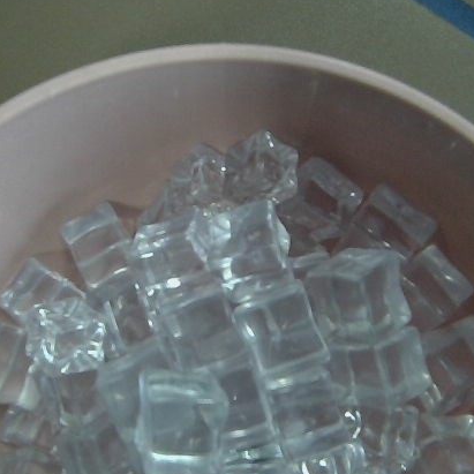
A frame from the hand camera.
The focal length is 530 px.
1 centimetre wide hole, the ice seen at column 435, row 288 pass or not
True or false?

false

